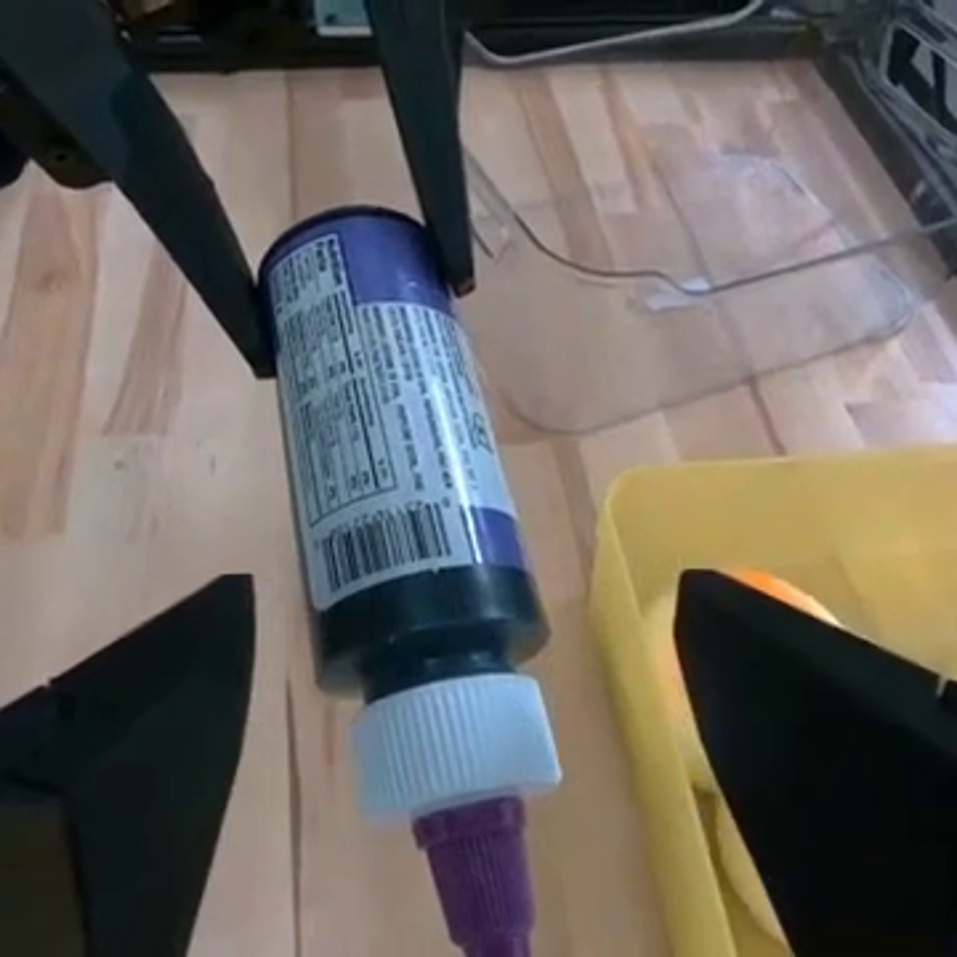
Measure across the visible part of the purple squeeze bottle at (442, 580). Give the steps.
Real size ≈ 3.0 cm
Opposite edges: (309, 600), (528, 568)
Size in pixels = √((528 - 309)² + (600 - 568)²) = 221 px
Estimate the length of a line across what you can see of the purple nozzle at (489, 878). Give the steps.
Real size ≈ 1.2 cm
Opposite edges: (437, 884), (529, 875)
Size in pixels = √((529 - 437)² + (884 - 875)²) = 92 px
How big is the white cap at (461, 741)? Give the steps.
Real size ≈ 2.5 cm
Opposite edges: (354, 763), (547, 725)
Size in pixels = √((547 - 354)² + (763 - 725)²) = 197 px
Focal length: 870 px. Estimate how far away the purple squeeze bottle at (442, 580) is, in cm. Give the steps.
Depth = focal length × real size / size in pixels = 870 × 3.0 / 221 = 11.8 cm
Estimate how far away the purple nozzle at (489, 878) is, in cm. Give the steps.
Depth = focal length × real size / size in pixels = 870 × 1.2 / 92 = 11.3 cm
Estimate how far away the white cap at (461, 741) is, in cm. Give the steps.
Depth = focal length × real size / size in pixels = 870 × 2.5 / 197 = 11.0 cm
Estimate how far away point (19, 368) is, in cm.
40.0
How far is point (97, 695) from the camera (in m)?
0.072
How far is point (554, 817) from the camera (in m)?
0.296
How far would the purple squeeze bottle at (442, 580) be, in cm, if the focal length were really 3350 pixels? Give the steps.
Depth = focal length × real size / size in pixels = 3350 × 3.0 / 221 = 45.5 cm
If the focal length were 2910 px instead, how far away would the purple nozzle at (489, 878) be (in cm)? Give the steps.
Depth = focal length × real size / size in pixels = 2910 × 1.2 / 92 = 38.0 cm
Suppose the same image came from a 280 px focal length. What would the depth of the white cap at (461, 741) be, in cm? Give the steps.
Depth = focal length × real size / size in pixels = 280 × 2.5 / 197 = 3.6 cm
